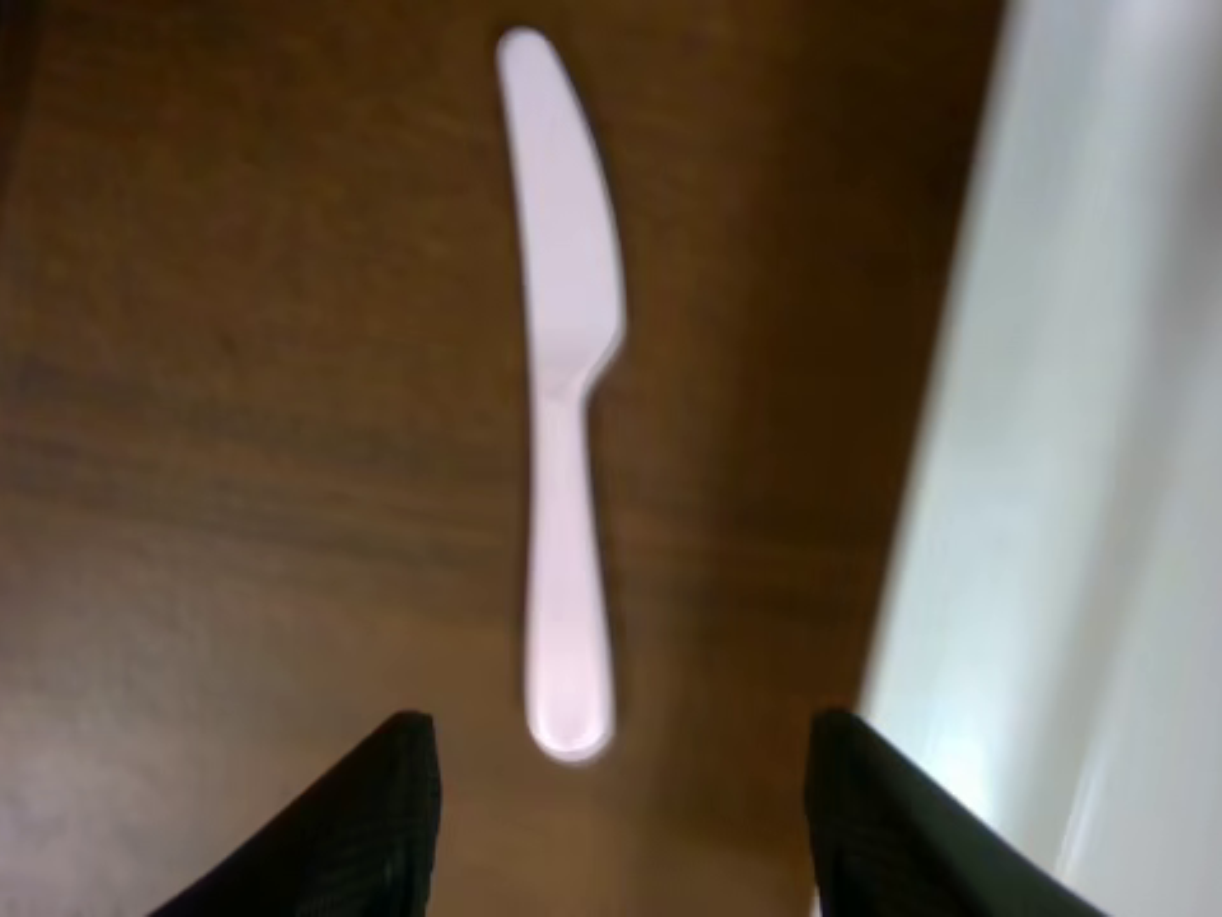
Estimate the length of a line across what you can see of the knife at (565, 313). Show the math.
True span ~ 17.6 cm
Edge pixels: (554, 50), (586, 760)
Span in the image = sqrt((586 - 554)**2 + (760 - 50)**2) = 711 px
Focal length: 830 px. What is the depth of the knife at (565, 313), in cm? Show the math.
Depth = focal length * true span / span in the image = 830 * 17.6 / 711 = 20.5 cm
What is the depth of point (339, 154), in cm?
19.5
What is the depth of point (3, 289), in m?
0.20
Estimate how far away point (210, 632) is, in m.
0.21
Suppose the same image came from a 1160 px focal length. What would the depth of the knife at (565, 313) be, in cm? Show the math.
Depth = focal length * true span / span in the image = 1160 * 17.6 / 711 = 28.7 cm
